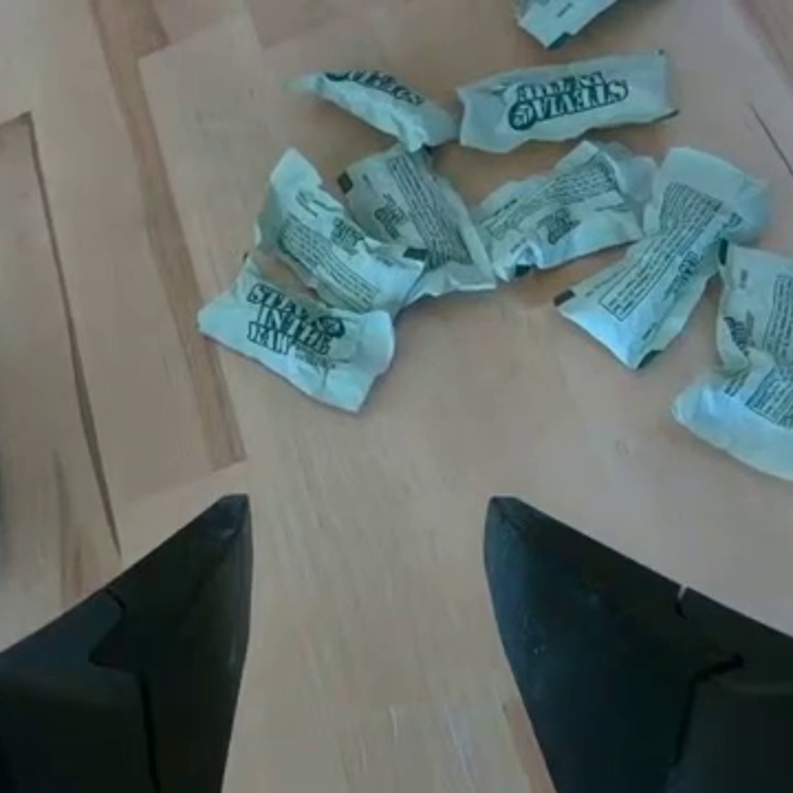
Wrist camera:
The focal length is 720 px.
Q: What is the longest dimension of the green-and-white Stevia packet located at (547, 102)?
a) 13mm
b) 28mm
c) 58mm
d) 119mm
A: c
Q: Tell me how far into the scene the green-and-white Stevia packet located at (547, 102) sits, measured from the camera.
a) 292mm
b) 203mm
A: b
